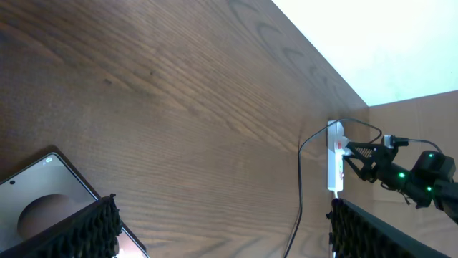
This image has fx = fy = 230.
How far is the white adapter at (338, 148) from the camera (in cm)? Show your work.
Physical size ~ 20.0 cm
Opposite edges: (338, 122), (339, 190)
Size in the image = sqrt((339 - 338)**2 + (190 - 122)**2) = 68 px
Depth = focal length * physical size / size in the image = 230 * 20.0 / 68 = 67.6 cm
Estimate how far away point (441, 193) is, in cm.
49.9
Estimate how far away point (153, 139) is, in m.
0.31
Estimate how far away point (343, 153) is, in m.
0.66
